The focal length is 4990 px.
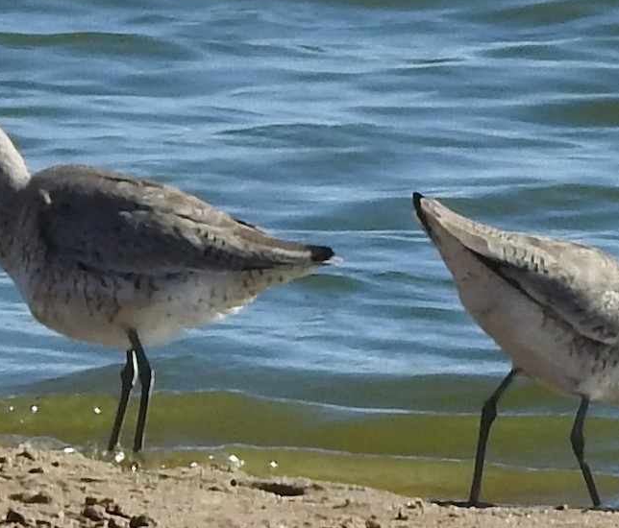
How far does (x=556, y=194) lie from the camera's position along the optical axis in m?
24.8

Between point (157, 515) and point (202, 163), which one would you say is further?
point (202, 163)

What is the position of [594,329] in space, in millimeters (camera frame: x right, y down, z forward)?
(980, 226, 17171)

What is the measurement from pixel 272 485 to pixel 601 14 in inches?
625

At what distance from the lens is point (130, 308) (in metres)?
17.6

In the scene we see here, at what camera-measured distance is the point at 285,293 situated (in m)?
22.7

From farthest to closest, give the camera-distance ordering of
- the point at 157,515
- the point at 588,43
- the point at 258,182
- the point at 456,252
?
the point at 588,43, the point at 258,182, the point at 456,252, the point at 157,515

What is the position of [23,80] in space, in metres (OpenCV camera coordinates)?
(-1.63, -1.05, 28.41)

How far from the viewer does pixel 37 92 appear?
2791 cm

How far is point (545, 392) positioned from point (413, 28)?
10577 mm

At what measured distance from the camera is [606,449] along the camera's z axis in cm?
1926

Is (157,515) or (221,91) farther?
(221,91)

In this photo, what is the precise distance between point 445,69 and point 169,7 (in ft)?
8.60

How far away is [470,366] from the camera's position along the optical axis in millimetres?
20685

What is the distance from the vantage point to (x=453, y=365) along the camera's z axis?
2067 cm

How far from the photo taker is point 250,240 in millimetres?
17735

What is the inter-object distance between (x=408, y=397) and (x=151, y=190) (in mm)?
2301

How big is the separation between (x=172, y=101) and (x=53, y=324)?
32.1ft

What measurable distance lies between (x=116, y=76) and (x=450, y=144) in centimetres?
284

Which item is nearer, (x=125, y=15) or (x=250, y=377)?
(x=250, y=377)

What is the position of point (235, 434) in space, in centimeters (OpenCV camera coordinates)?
(-28, 65, 1904)

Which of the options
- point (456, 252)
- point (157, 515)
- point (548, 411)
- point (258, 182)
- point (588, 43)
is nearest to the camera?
point (157, 515)

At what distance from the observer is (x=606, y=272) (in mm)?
17234
